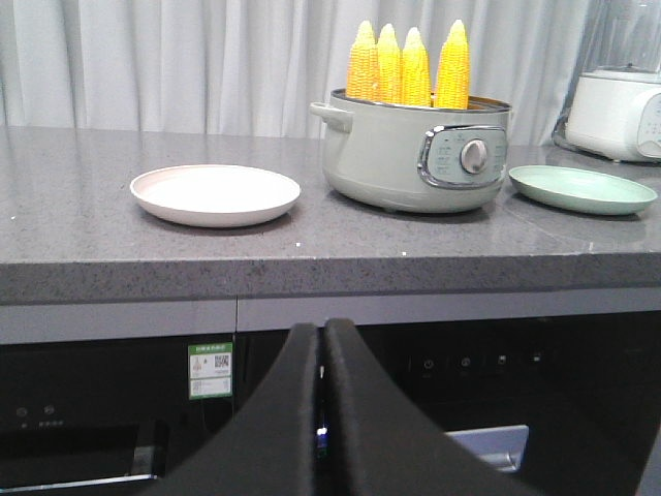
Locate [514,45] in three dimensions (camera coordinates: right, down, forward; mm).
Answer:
(439, -404, 1144)

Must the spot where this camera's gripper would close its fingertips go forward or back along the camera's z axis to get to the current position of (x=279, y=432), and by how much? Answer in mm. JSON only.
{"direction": "back", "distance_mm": 47}

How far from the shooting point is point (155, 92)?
1035 mm

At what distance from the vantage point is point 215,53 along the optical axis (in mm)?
1032

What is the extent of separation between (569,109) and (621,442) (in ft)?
2.479

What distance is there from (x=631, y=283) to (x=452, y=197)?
22.9cm

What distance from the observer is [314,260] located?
1.653ft

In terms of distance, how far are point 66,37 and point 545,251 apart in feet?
2.994

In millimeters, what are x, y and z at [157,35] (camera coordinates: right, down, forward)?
(-311, -374, 1002)

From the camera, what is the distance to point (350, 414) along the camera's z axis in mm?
79

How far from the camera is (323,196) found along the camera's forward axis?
0.697 meters

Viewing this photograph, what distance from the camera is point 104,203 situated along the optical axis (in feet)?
1.999

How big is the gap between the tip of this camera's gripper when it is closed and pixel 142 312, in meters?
0.412

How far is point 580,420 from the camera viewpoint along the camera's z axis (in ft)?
2.214

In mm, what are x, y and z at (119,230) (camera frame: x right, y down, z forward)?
(-206, 4, 533)

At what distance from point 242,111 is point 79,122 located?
32.3 cm

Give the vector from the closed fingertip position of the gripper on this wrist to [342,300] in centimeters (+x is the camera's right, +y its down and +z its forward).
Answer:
(2.6, 4.6, 41.2)

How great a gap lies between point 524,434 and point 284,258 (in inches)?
16.33

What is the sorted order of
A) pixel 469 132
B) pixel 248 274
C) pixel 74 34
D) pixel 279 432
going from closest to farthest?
pixel 279 432
pixel 248 274
pixel 469 132
pixel 74 34

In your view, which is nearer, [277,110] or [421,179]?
[421,179]

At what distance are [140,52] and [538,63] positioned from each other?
2.794 ft

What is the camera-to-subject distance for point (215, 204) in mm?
616

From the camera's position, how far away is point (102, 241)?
1.653ft

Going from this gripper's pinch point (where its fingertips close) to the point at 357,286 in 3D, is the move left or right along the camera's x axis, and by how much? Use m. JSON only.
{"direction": "right", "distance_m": 0.041}

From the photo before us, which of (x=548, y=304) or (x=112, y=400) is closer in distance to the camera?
(x=112, y=400)

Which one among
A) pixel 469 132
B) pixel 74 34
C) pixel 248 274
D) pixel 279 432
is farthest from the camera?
pixel 74 34

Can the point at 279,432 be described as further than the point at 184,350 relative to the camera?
No
